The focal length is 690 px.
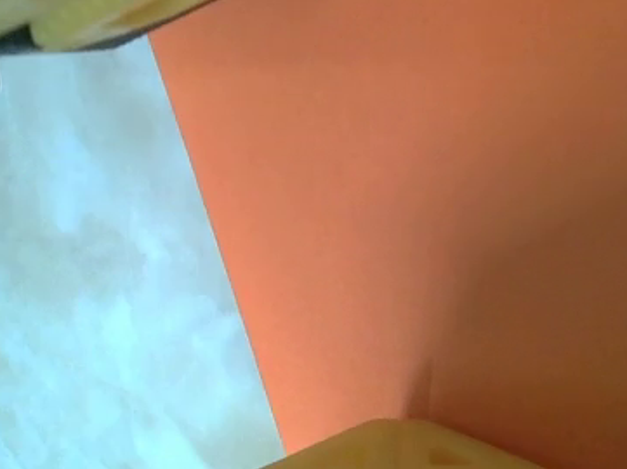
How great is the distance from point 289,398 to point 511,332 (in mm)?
44

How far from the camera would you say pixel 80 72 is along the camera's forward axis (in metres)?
0.126

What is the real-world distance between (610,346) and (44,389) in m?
0.137

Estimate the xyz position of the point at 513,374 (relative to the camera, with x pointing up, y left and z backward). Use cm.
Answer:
(-1.7, -2.4, -8.1)

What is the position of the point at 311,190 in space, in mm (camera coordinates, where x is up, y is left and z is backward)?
(6, 0, -96)

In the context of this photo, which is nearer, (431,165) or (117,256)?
(431,165)

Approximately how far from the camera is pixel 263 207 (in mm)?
104

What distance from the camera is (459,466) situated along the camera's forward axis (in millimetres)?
77

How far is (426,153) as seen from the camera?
0.267ft

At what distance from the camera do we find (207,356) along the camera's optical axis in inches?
4.83

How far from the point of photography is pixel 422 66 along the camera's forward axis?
7.8 centimetres

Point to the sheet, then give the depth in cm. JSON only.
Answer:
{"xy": [572, 122], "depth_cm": 6.8}

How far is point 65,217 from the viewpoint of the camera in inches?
5.61

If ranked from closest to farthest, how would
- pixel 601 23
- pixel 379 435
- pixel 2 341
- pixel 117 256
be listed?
pixel 601 23 → pixel 379 435 → pixel 117 256 → pixel 2 341

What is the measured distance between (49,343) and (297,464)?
100 mm

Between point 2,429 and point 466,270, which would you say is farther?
point 2,429

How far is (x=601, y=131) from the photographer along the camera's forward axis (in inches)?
2.61

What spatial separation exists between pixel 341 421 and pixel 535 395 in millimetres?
35
